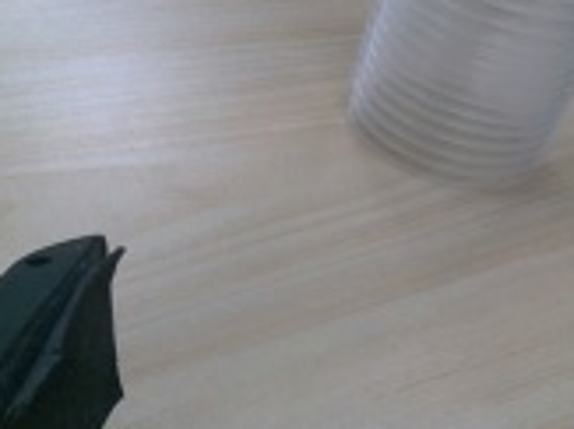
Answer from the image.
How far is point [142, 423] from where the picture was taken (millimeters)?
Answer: about 158 millimetres
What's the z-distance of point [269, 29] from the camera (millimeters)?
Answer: about 302 millimetres
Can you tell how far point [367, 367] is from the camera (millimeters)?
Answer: about 182 millimetres
